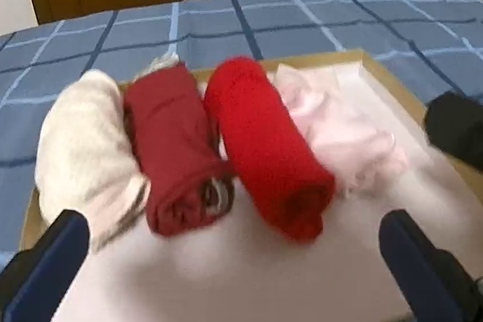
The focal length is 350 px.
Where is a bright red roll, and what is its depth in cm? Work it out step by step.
Location: (272, 151)
Endpoints: (234, 173), (299, 130)
Size in pixels = sqrt((299 - 234)^2 + (173 - 130)^2) = 78 px
Actual size ≈ 4.8 cm
Distance = focal length * actual size / size in pixels = 350 * 4.8 / 78 = 21.5 cm
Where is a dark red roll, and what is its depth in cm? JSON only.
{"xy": [174, 157], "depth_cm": 21.5}
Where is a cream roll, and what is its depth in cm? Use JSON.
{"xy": [82, 151], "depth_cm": 19.5}
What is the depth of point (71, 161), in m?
0.191
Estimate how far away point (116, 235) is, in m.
0.218
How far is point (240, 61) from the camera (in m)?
0.273
